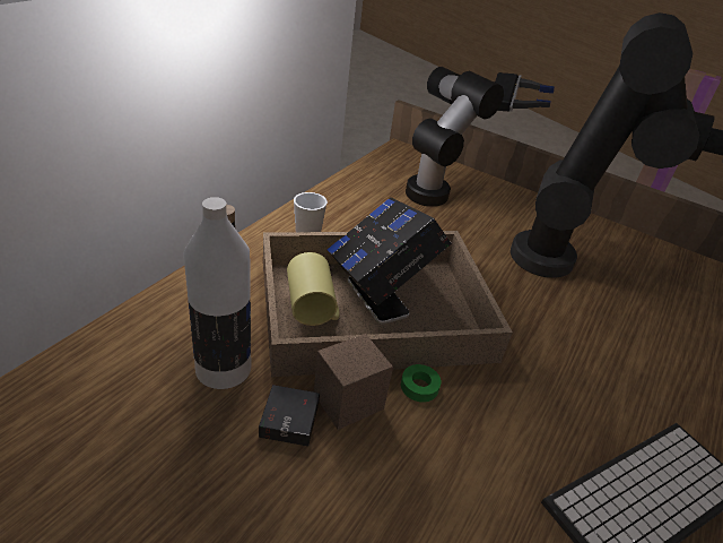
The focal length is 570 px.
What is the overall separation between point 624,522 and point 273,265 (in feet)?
2.416

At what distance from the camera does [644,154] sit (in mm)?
1031

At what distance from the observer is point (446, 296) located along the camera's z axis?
1118 millimetres

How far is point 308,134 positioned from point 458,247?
0.690 meters

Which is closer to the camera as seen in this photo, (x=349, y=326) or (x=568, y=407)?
(x=568, y=407)

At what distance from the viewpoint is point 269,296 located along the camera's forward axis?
951 mm

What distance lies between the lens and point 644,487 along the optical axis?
0.809 meters

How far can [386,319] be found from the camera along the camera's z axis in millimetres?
1034

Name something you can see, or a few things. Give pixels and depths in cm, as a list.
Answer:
- mug [308, 281]: 96.1 cm
- box [289, 415]: 82.5 cm
- keyboard [643, 493]: 80.0 cm

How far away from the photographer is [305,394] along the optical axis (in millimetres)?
859

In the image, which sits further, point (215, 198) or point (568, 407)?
point (568, 407)

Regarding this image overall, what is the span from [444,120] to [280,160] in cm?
49.0

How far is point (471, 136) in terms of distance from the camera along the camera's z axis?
1537mm

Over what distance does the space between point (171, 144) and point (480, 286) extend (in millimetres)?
711

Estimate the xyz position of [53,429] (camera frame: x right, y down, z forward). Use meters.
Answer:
(-0.433, 0.221, 0.794)

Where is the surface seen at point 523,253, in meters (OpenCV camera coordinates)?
(0.348, -0.038, 1.212)

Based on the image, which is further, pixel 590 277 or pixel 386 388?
pixel 590 277

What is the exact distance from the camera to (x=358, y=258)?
998mm
